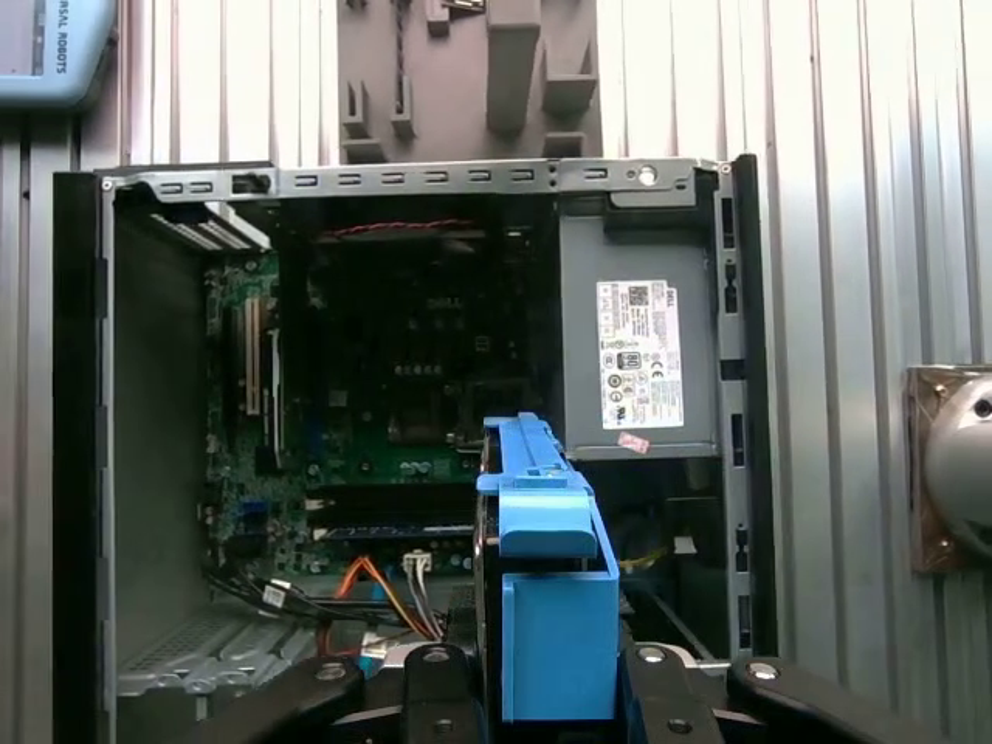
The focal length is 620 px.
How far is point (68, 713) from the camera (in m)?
0.296
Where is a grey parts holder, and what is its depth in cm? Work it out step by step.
Location: (445, 84)
Edge pixels: (340, 83), (597, 75)
Size in the image = sqrt((597 - 340)**2 + (83 - 75)**2) = 257 px
Actual size ~ 20.0 cm
Depth = focal length * actual size / size in the image = 620 * 20.0 / 257 = 48.2 cm
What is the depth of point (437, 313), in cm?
46.2
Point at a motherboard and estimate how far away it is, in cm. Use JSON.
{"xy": [357, 371], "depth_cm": 46.2}
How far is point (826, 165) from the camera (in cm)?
49.2
